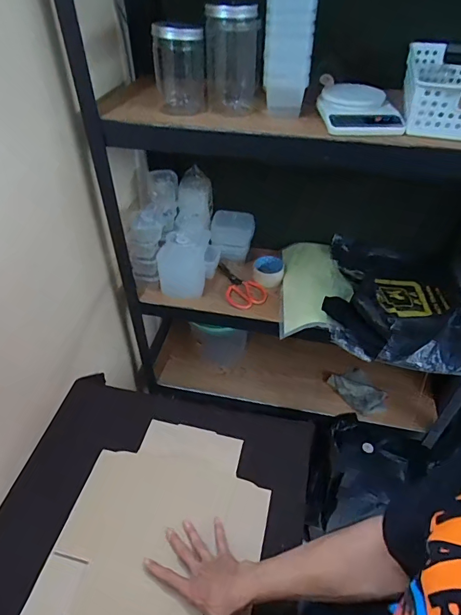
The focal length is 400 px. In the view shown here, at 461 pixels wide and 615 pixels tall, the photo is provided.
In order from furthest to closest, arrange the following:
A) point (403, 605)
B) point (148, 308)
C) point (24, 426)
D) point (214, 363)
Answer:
point (214, 363)
point (148, 308)
point (24, 426)
point (403, 605)

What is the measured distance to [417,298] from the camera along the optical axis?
1006 millimetres

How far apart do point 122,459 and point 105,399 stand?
5.94 inches

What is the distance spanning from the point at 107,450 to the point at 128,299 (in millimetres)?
402

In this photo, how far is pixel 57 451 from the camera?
2.602ft

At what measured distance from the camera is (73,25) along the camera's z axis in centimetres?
63.9

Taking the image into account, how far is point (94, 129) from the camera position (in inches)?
29.90

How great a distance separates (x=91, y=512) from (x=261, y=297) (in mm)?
610

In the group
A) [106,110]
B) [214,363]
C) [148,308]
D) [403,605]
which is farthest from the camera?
[214,363]

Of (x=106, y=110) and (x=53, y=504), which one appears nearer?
(x=53, y=504)

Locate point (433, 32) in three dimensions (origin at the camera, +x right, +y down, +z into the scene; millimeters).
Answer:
(377, -510, 748)

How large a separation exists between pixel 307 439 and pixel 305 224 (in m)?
0.534

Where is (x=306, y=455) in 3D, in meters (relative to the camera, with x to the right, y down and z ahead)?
(0.153, 0.299, 0.814)

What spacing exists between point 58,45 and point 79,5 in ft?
0.795

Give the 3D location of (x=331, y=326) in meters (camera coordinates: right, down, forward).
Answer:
(0.228, 0.044, 0.904)

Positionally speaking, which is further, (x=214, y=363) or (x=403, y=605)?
(x=214, y=363)

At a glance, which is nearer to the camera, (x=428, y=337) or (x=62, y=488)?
(x=62, y=488)

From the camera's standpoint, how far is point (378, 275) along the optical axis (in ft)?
3.785

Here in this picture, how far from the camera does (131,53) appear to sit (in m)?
0.943

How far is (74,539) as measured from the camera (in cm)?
70.1

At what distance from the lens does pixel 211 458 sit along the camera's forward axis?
80.3 cm

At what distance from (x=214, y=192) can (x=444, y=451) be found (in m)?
0.973

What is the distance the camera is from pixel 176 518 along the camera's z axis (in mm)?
733
